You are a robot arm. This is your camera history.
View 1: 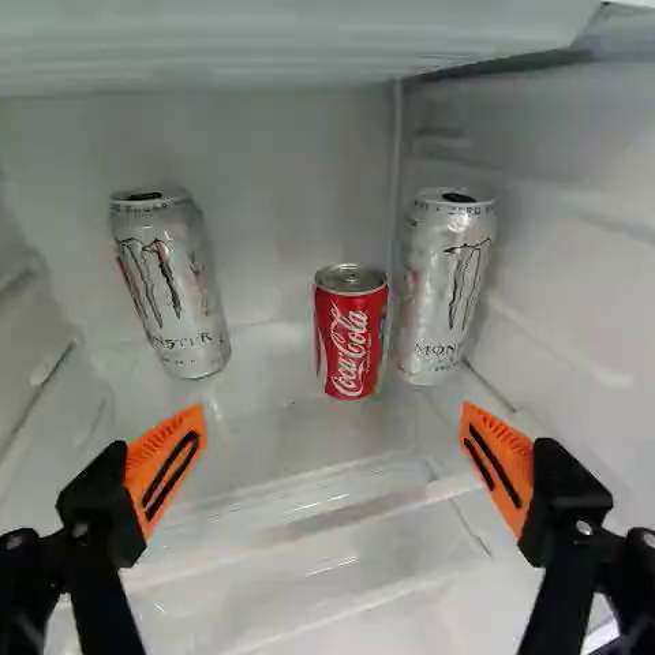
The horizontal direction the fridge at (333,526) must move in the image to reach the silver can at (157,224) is left.
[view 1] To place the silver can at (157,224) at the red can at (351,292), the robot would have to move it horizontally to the right in the image.
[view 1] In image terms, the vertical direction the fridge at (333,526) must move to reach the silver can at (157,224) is up.
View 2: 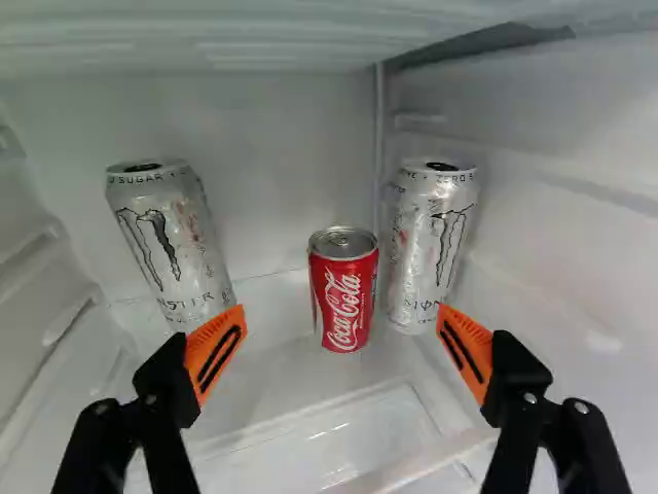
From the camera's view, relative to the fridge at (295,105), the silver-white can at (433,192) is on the right.
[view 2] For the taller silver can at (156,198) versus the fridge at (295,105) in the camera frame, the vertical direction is down.
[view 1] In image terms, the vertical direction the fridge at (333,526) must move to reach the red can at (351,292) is up.
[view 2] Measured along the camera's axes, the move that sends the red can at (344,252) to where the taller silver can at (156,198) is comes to 13 cm left, 4 cm up and 1 cm back.
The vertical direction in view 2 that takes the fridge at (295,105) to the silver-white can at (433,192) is down.
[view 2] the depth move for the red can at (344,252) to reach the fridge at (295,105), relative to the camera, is farther
